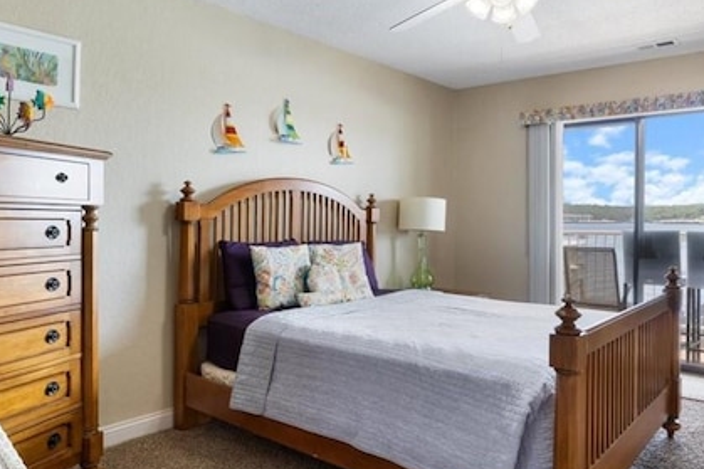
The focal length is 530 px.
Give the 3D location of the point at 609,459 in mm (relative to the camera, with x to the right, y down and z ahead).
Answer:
(961, 841, 1866)

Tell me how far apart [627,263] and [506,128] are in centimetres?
162

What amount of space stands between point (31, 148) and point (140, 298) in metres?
1.12

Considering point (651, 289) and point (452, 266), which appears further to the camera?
point (452, 266)

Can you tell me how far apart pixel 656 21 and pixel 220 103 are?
2802 millimetres

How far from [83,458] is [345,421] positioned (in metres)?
1.12

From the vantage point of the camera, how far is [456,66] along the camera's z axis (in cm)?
437

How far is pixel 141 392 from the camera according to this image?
3049mm

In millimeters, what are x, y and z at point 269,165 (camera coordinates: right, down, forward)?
(-535, -464, 3622)

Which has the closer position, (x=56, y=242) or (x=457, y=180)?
(x=56, y=242)

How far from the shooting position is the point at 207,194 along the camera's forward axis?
10.8 ft

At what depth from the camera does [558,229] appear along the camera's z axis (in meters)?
4.48

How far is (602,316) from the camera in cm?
254

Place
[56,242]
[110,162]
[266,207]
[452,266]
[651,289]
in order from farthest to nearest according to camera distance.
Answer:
1. [452,266]
2. [651,289]
3. [266,207]
4. [110,162]
5. [56,242]

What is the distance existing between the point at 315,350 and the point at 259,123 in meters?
1.75

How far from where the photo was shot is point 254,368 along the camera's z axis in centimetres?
265

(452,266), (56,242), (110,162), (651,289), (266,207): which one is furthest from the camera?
(452,266)

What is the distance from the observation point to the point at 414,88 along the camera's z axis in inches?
187

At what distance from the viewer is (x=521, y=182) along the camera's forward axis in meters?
4.66

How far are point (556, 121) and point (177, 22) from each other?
3.04 meters

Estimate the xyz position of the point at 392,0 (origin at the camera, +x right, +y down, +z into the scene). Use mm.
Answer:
(247, -1382, 3096)

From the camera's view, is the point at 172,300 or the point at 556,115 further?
the point at 556,115

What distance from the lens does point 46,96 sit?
2526 mm
